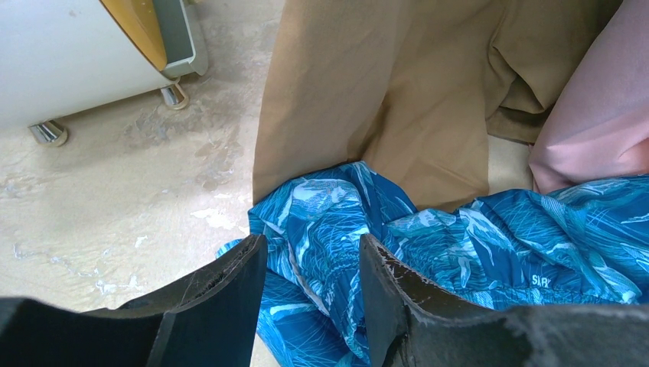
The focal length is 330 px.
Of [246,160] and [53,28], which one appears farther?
[246,160]

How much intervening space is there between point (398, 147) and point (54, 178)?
0.338m

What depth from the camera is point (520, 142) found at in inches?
13.46

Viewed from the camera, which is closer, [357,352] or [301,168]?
[357,352]

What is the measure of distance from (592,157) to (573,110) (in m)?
0.051

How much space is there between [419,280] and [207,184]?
0.276 m

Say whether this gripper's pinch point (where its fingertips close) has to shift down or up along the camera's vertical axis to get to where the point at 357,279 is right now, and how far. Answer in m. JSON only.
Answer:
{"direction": "down", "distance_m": 0.029}

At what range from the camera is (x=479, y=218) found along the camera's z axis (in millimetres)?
280

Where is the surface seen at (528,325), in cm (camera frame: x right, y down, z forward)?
(1.9, 1.4, 3.2)

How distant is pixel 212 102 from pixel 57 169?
0.165 metres

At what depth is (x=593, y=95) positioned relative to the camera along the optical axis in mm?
207

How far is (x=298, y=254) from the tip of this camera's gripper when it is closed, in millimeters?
81

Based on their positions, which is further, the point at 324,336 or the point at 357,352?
the point at 324,336

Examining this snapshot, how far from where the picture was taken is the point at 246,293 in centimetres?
11.0

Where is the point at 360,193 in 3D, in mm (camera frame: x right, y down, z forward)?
(25, 6, 264)

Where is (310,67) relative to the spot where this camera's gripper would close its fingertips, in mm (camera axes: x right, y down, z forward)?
(-2, -85, 16)

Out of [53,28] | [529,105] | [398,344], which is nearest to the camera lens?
[398,344]

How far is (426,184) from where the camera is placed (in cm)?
31.1

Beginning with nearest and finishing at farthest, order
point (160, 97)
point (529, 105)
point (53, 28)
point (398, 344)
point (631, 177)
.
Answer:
point (398, 344), point (53, 28), point (631, 177), point (529, 105), point (160, 97)

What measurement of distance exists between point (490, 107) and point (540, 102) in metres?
0.047

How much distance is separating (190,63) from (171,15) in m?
0.053

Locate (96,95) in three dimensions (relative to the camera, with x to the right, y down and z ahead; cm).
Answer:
(-18.6, -7.2, 25.9)

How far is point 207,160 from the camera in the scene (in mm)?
331

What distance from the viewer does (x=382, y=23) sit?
0.572 ft

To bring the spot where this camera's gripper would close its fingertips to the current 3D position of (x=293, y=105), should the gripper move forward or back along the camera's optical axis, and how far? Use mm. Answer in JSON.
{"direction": "forward", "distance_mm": 35}

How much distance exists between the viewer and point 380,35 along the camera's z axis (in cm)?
18.2

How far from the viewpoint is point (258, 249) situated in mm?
126
